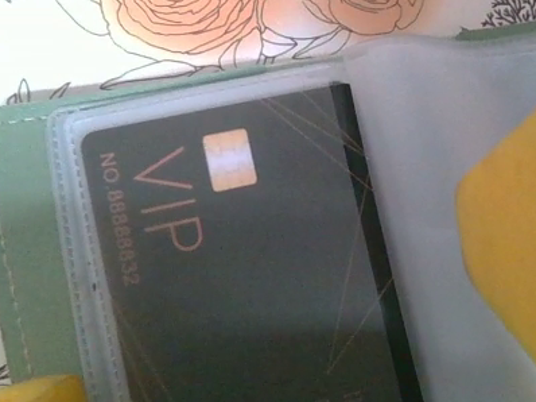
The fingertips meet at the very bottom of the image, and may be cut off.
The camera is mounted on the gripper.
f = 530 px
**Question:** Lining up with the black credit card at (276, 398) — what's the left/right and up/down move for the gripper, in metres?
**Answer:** That's 0.013 m left and 0.003 m down.

